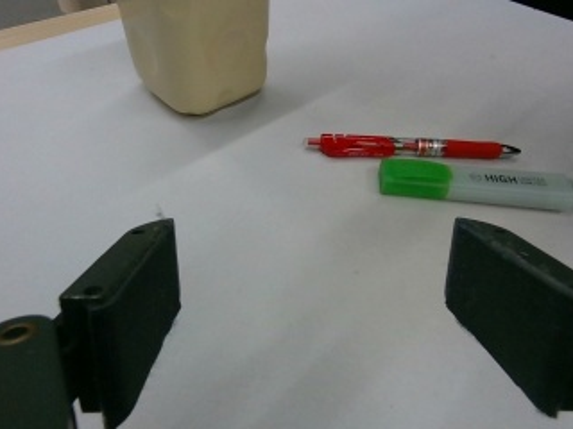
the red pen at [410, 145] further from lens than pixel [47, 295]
Yes

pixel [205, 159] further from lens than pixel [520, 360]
Yes

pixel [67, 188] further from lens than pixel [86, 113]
No

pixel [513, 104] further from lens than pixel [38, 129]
Yes

